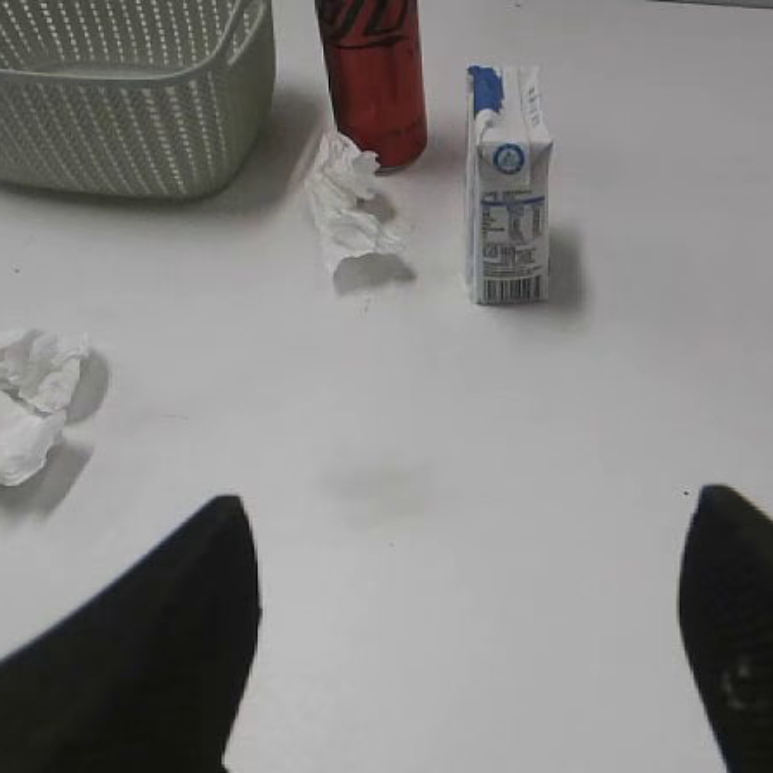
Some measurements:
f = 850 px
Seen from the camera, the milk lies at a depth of 40 centimeters.
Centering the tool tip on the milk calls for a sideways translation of 2 centimeters to the right.
